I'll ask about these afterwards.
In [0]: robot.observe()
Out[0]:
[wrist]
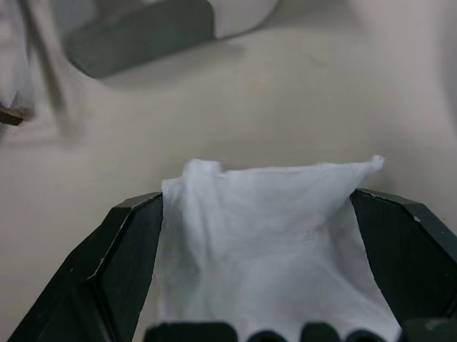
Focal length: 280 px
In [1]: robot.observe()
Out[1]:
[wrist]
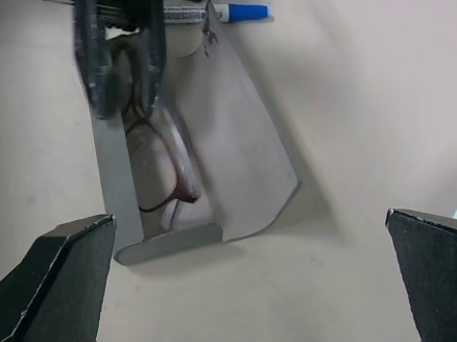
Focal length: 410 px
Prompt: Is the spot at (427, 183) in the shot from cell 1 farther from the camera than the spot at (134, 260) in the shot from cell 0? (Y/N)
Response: Y

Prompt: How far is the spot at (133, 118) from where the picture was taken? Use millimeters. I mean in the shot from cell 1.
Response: 246

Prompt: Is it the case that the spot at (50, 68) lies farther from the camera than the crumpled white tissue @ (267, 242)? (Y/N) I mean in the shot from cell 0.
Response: Y

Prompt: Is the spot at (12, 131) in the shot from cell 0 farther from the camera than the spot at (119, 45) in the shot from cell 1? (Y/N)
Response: N

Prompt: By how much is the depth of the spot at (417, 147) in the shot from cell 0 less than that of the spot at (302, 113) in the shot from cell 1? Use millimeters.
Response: 163

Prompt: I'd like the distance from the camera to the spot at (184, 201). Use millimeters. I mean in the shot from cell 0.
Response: 95

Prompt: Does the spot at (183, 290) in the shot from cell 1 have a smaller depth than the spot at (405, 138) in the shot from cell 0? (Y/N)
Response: N

